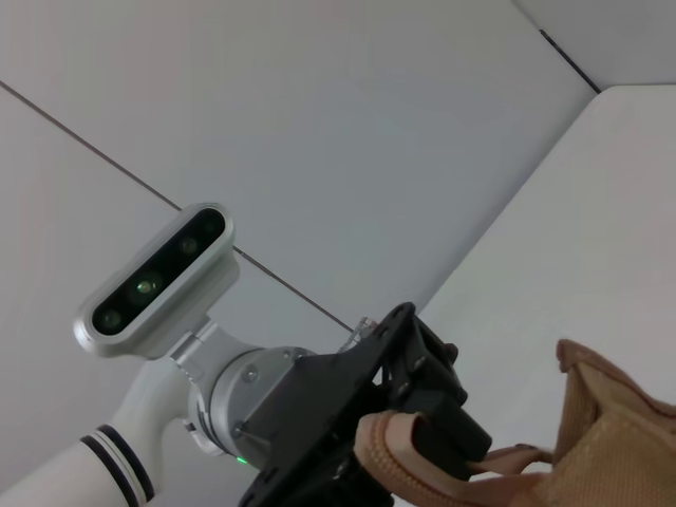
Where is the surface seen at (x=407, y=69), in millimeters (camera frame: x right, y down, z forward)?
(70, -209, 724)

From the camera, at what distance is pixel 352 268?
75.6cm

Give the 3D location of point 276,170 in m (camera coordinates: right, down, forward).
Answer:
(-0.077, -0.094, 0.708)

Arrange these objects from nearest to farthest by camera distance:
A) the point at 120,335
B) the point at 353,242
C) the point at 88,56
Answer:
the point at 120,335 → the point at 88,56 → the point at 353,242

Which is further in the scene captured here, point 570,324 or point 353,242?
point 353,242

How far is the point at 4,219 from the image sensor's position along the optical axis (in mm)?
645

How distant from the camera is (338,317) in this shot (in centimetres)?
76.5

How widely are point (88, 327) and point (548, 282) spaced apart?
0.46 metres

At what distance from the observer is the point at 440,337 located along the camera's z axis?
0.70 metres

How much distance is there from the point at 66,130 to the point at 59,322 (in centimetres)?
20.0

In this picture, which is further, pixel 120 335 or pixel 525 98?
pixel 525 98

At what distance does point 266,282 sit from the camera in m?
0.73

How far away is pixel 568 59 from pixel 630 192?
0.24m

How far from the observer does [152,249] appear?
11.18 inches

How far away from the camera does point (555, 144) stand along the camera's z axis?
0.79 meters

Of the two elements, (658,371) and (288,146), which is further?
(288,146)

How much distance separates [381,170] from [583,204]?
8.80 inches

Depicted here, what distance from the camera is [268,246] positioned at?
2.376 feet

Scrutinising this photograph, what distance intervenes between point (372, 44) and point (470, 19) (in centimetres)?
12.0

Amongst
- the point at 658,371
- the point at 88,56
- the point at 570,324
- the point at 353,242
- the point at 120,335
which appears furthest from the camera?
the point at 353,242

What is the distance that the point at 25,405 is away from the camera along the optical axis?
689 mm

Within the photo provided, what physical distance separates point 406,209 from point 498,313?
18.0 cm

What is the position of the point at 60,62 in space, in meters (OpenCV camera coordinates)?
(-0.277, -0.187, 0.629)
